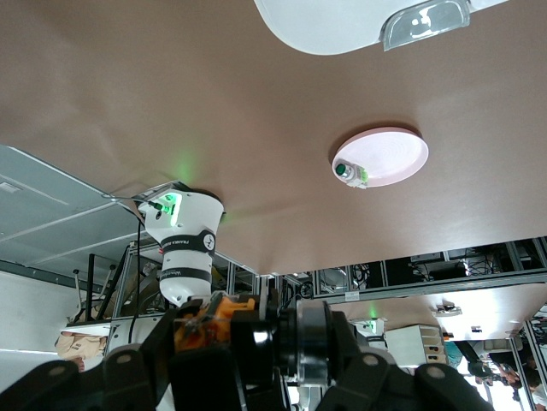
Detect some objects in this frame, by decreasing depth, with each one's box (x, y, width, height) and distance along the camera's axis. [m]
1. white plate: [332, 128, 96, 60]; 0.648 m
2. white plate: [255, 0, 252, 55]; 0.264 m

